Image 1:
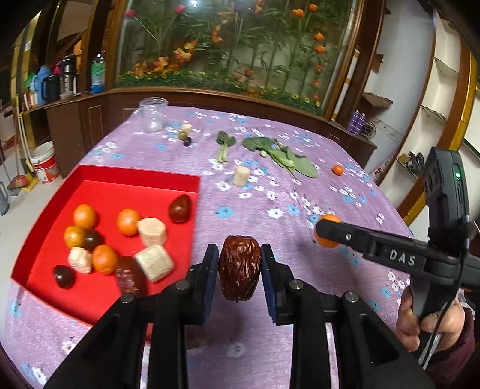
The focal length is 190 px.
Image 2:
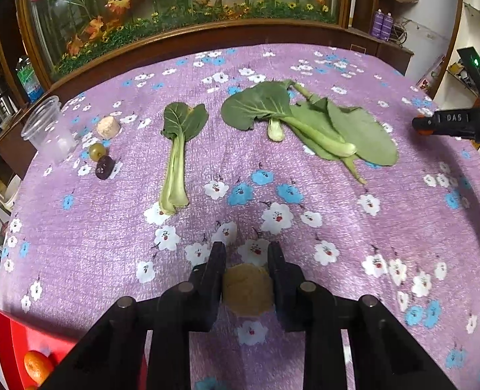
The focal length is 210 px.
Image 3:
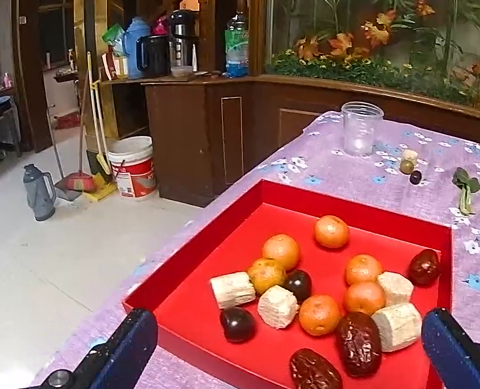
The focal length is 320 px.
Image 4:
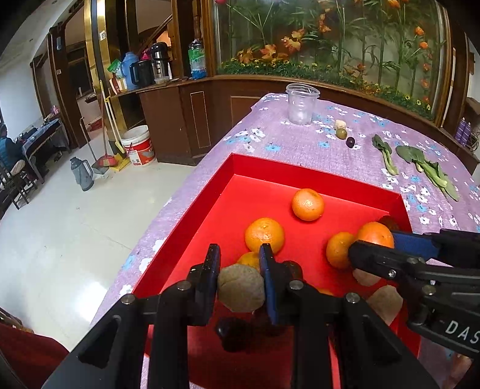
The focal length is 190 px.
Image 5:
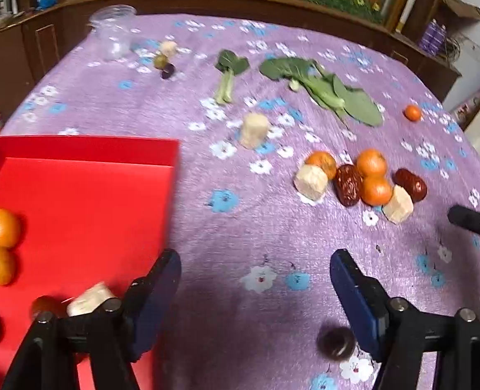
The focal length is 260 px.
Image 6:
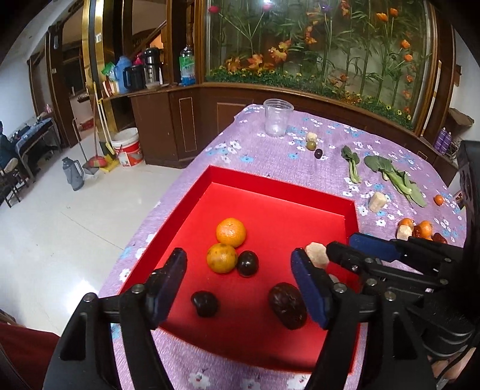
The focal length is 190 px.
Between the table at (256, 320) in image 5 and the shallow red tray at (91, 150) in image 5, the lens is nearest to the table.
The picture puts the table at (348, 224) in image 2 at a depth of 0.145m.
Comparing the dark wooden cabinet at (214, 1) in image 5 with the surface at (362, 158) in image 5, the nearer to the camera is the surface at (362, 158) in image 5.
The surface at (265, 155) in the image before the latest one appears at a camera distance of 0.262m.
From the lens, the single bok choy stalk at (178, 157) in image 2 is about 0.184m away.
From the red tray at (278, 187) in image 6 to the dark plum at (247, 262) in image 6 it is 0.131m.
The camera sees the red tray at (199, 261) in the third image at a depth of 0.304m.
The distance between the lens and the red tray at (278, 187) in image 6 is 0.270m.
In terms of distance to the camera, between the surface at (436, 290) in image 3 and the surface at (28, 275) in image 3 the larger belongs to the surface at (28, 275) in image 3.
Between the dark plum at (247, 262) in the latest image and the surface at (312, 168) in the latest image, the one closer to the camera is the dark plum at (247, 262) in the latest image.
